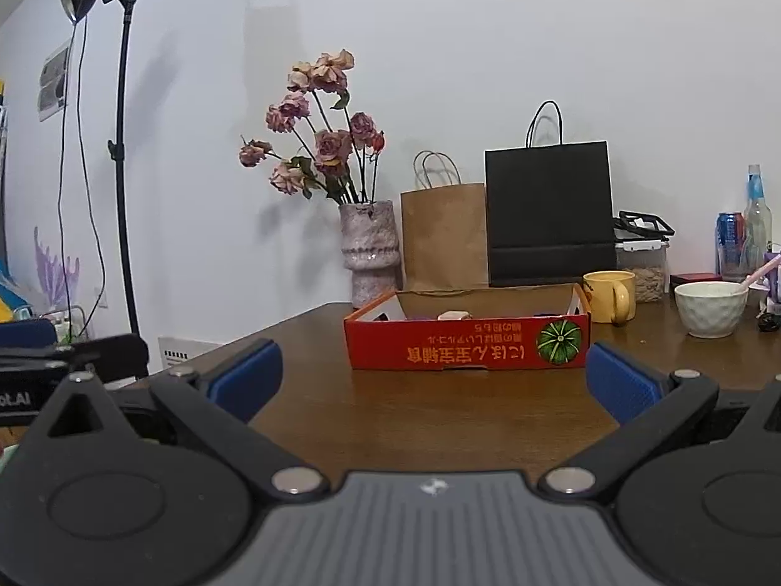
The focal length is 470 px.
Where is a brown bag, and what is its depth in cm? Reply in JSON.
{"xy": [443, 218], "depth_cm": 101.2}
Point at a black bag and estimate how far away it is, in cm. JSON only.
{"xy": [547, 195], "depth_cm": 89.3}
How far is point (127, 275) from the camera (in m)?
0.97
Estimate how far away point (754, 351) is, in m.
0.50
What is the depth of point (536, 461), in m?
0.35
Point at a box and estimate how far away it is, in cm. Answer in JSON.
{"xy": [540, 325], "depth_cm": 55.9}
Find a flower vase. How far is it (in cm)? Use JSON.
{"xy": [370, 244], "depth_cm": 100.3}
